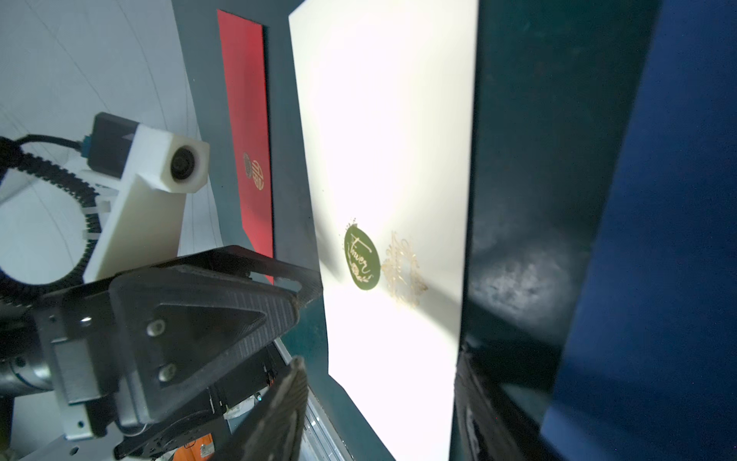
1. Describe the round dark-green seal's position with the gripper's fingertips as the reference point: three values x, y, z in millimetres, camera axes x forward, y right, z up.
(36, -7, 37)
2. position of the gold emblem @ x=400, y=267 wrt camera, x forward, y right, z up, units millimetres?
(110, 11, -16)
